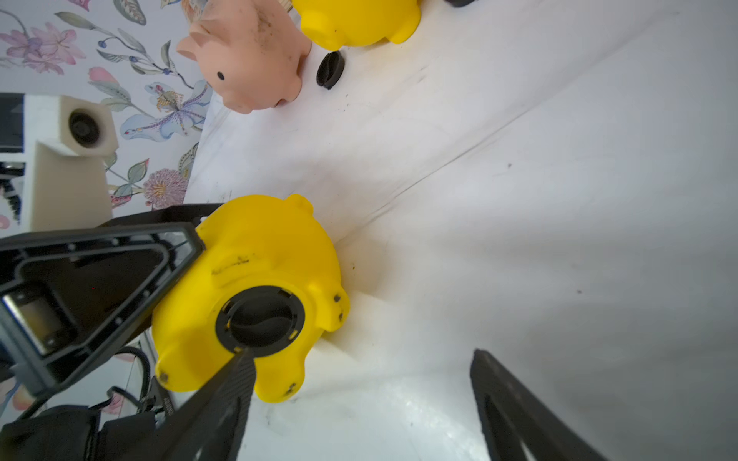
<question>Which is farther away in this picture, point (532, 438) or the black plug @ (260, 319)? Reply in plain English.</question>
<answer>Given point (532, 438) and the black plug @ (260, 319), the farther one from the lens is the black plug @ (260, 319).</answer>
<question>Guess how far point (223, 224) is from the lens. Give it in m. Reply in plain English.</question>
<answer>The distance between the lens and point (223, 224) is 0.136m.</answer>
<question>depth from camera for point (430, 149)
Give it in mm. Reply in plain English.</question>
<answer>Looking through the camera, point (430, 149) is about 164mm away.</answer>
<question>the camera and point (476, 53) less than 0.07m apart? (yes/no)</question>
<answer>no</answer>
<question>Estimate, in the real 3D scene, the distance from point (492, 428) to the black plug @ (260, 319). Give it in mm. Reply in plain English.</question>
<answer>The actual distance between point (492, 428) and the black plug @ (260, 319) is close to 109mm.</answer>
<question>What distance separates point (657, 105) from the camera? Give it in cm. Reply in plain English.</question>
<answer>The camera sees point (657, 105) at a depth of 9.9cm.</answer>
